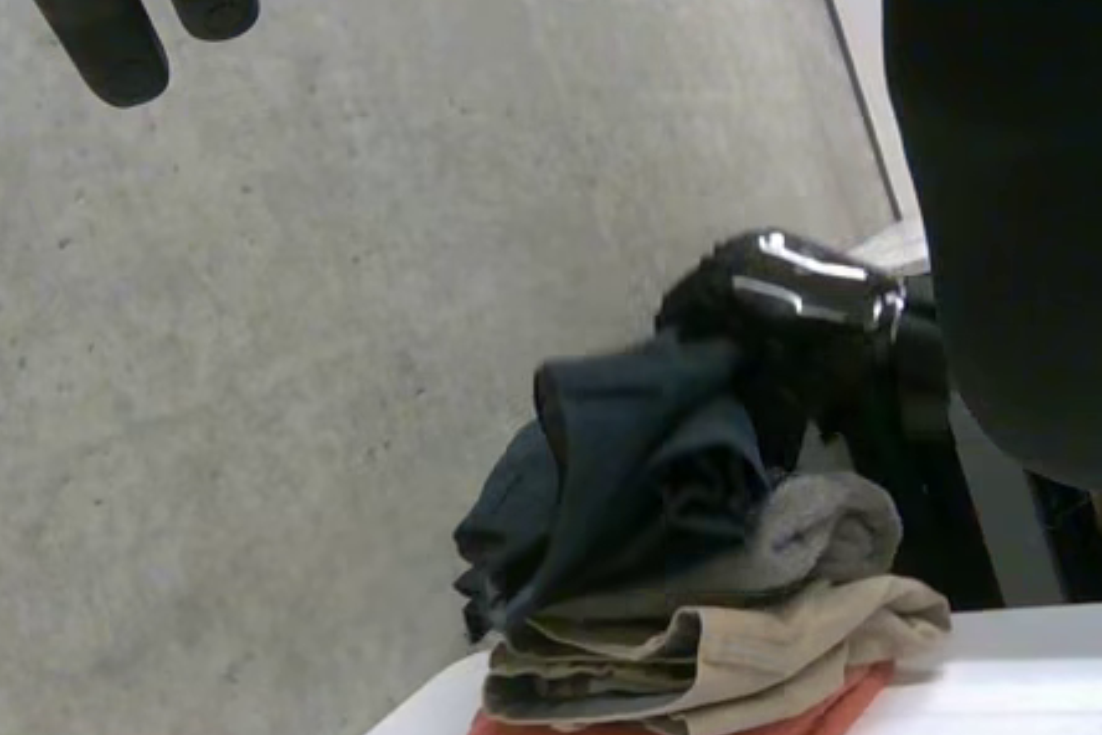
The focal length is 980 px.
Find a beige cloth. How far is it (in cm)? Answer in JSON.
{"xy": [750, 669], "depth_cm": 47.4}
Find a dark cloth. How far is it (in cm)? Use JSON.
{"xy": [636, 470], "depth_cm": 48.4}
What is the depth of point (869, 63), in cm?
243.4
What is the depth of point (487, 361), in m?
1.05
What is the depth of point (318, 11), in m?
0.97
